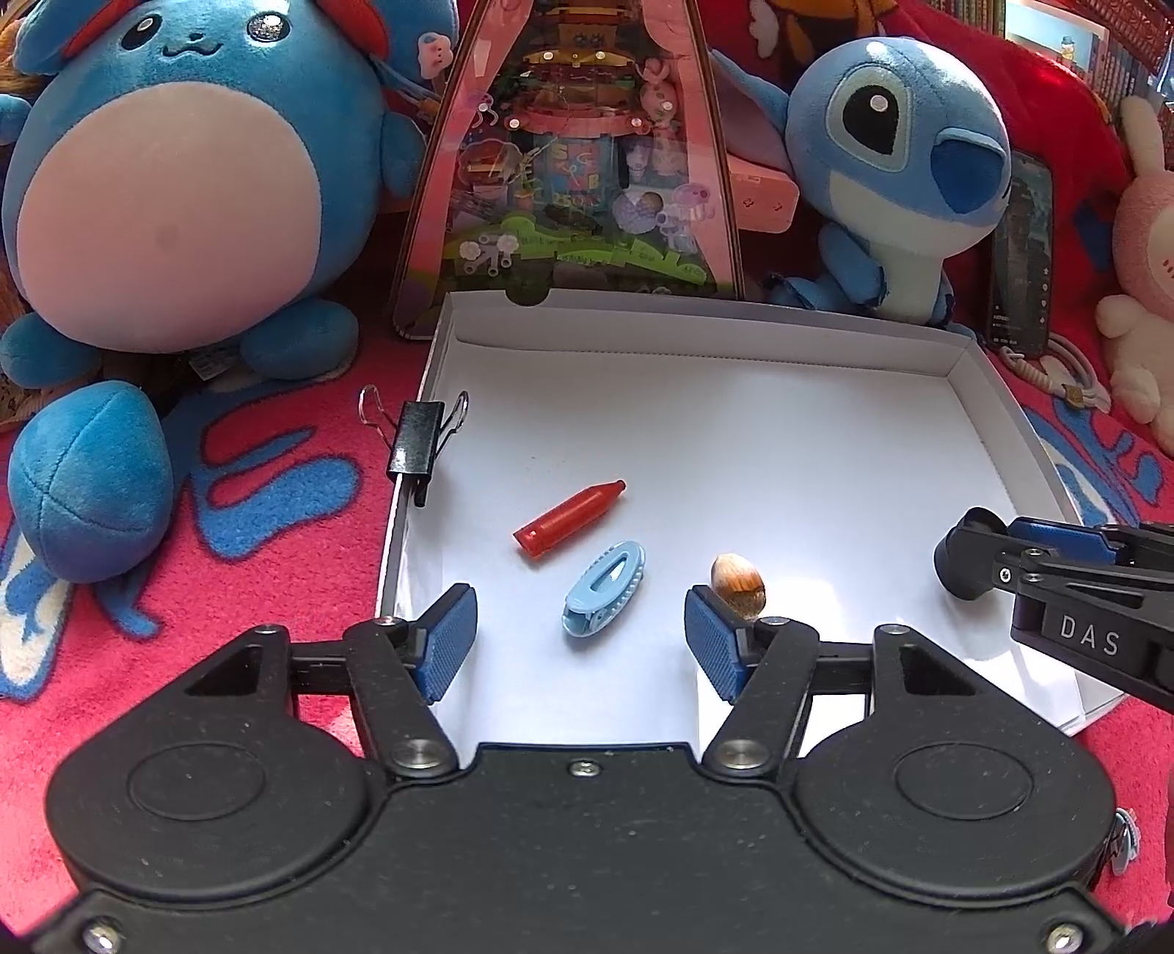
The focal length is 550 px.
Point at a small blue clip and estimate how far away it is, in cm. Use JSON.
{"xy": [604, 588], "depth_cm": 17.7}
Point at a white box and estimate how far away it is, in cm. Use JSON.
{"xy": [733, 323], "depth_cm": 25.5}
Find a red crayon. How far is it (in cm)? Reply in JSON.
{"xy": [570, 518], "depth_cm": 19.2}
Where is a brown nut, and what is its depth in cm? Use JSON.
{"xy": [739, 584], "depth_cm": 17.4}
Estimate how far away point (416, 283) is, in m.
0.244
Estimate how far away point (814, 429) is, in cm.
24.4
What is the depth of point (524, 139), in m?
0.207
